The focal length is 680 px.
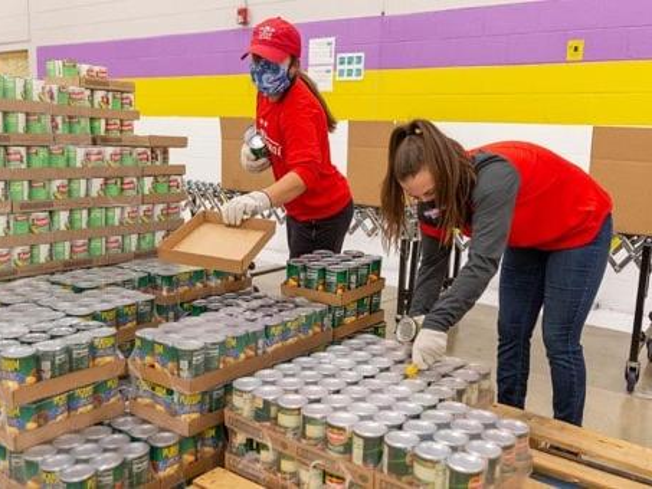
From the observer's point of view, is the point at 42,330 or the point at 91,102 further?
the point at 91,102

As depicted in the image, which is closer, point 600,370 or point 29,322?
point 29,322

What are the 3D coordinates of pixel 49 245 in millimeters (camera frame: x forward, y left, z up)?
(2948, 1212, -3)

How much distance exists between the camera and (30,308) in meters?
2.25

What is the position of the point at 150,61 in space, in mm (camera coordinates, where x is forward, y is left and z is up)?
(7217, 1881, 1965)

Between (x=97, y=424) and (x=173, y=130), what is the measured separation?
5690 millimetres

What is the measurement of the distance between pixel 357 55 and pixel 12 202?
3.62 meters

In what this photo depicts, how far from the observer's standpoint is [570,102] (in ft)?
15.5

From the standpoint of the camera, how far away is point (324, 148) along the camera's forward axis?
2699mm

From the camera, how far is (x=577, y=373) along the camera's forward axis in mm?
2323

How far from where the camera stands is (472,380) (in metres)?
1.99

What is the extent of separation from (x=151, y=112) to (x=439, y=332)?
616cm

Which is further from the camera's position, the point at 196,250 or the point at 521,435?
the point at 196,250

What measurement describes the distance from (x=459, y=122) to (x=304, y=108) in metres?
2.95

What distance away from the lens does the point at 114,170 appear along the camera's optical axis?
124 inches

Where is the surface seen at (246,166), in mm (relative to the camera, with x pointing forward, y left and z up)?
(2841, 333, 330)

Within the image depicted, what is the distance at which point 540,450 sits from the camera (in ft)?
6.86

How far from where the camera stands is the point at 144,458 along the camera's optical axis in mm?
1785

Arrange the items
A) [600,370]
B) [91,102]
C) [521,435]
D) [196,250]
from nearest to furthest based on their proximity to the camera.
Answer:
[521,435]
[196,250]
[91,102]
[600,370]

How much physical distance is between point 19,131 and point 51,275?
2.05 feet

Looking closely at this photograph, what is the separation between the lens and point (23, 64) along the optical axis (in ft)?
28.3

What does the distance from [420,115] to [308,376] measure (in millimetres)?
3820

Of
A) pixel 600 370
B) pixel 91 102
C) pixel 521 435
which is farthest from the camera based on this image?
pixel 600 370
